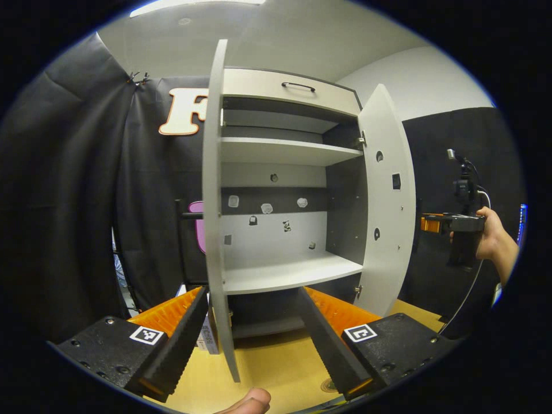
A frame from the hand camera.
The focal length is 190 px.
What's the range from the camera to the dark handle at [298, 84] in centimetres? Round it.
Answer:
46 centimeters
From where this photo was taken, how far away is the cabinet at [286, 172] in centimetres? Round it.
Answer:
77 centimeters
Depth estimate for the spot at pixel [314, 198], please. Use centimetres. Round it.
Answer:
81 centimeters
The spot at pixel [225, 328] or the spot at pixel [152, 95]: which one is nearer the camera?
Answer:
the spot at pixel [225, 328]
which one closer to camera, the spot at pixel [321, 177] or the spot at pixel [191, 122]?
Answer:
the spot at pixel [191, 122]
